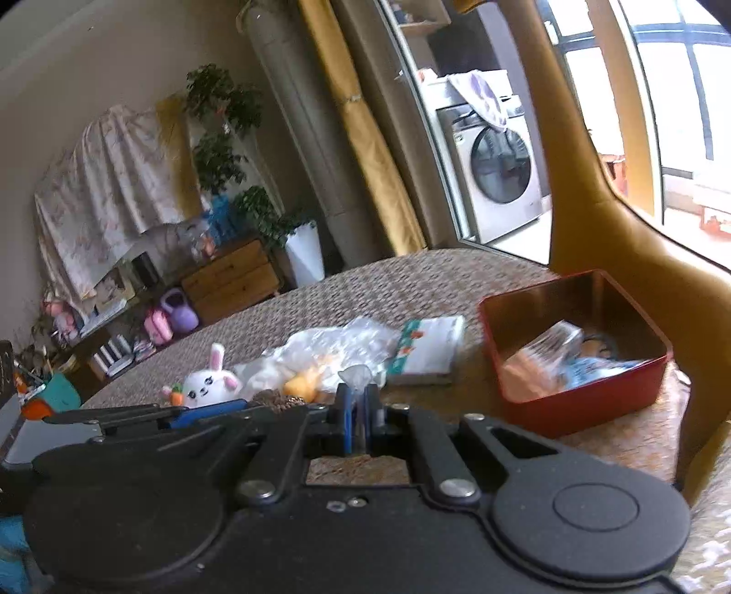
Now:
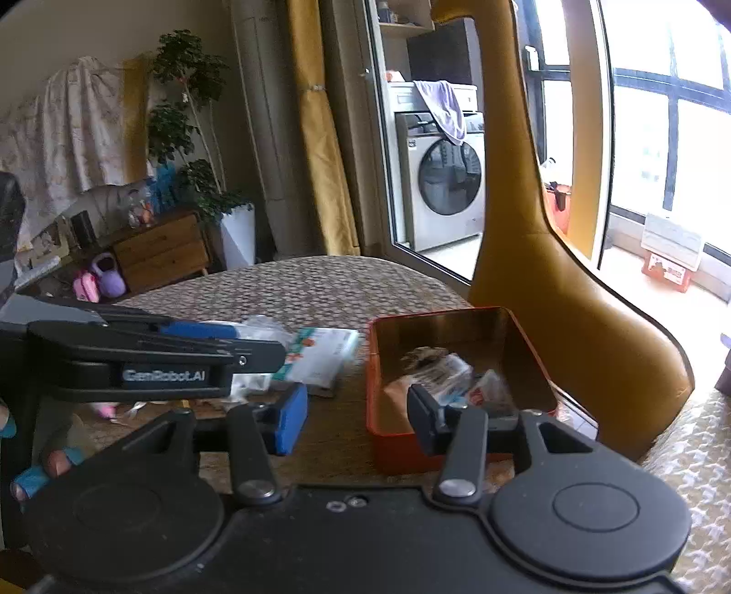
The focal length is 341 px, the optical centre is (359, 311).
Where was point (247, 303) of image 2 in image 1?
[341, 310]
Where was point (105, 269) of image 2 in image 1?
[175, 305]
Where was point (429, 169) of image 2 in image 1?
[479, 160]
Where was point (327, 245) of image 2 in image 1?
[395, 250]
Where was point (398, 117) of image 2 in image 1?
[440, 113]
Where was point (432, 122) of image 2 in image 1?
[472, 113]
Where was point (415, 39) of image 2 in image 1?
[434, 35]
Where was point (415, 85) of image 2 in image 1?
[448, 79]
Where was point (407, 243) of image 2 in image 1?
[473, 237]
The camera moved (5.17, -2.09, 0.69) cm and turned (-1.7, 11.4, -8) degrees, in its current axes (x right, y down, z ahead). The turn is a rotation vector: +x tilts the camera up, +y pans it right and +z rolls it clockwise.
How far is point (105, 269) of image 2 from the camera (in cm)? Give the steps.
Match in image 1: (175, 305)
Lens distortion: too large to triangulate
Estimated depth ≈ 151.2 cm
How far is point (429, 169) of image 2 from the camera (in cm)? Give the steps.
Match in image 1: (479, 160)
Lens distortion: too large to triangulate
Estimated depth ≈ 173.7 cm
